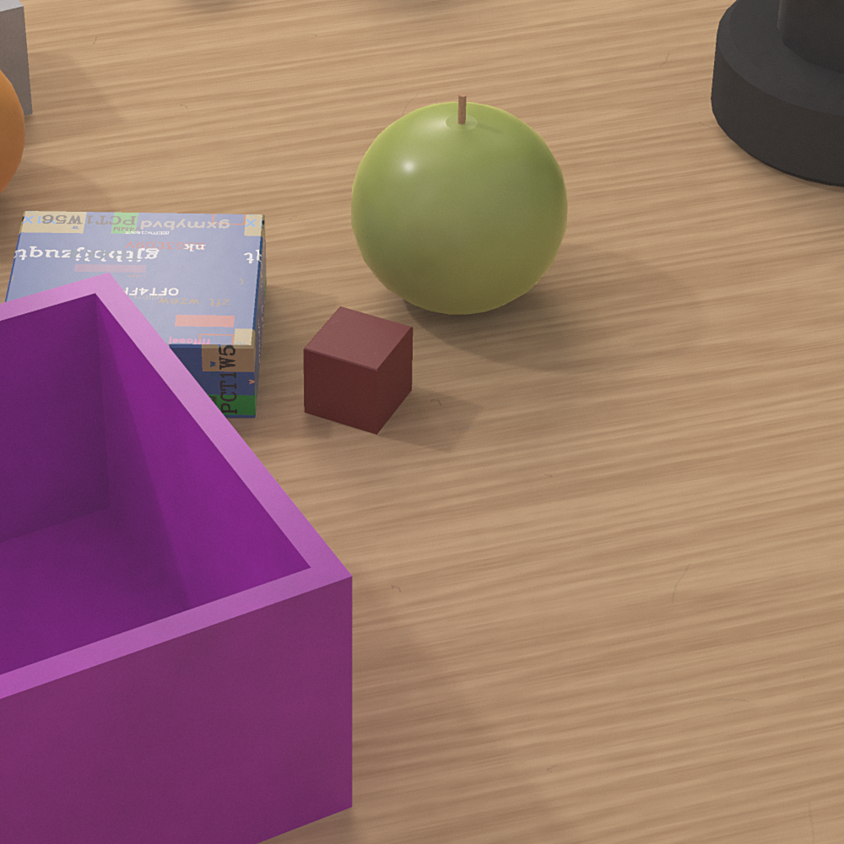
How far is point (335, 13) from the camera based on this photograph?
3.447 feet

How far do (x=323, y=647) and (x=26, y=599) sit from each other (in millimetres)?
131

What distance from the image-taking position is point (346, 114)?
993mm

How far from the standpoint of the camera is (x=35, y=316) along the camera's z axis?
29.84 inches

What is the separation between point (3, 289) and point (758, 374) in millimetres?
248

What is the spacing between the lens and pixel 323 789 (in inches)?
28.01

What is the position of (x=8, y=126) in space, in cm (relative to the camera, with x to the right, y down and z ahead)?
(-13.7, -9.8, 91.3)

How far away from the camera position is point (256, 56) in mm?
1024

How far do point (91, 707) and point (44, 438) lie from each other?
149 mm

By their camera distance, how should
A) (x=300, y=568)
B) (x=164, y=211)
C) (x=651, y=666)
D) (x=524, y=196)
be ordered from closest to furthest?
1. (x=300, y=568)
2. (x=651, y=666)
3. (x=524, y=196)
4. (x=164, y=211)

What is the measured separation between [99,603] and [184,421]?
0.077m

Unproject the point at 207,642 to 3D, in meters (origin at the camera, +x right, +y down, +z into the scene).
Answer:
(-0.052, 0.053, 0.659)

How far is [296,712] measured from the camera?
0.690m

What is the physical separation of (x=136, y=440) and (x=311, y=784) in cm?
12.0

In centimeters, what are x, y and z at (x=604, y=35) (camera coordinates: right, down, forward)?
(6.9, -14.6, 104.0)

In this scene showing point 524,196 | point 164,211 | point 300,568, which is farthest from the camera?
point 164,211

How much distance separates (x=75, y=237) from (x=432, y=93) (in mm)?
182

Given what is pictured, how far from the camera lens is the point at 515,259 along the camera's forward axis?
33.99 inches

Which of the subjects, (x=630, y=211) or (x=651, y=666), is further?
(x=630, y=211)

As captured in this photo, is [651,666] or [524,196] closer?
[651,666]

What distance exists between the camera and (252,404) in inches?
33.34

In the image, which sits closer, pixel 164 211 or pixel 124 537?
pixel 124 537

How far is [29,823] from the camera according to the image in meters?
0.664
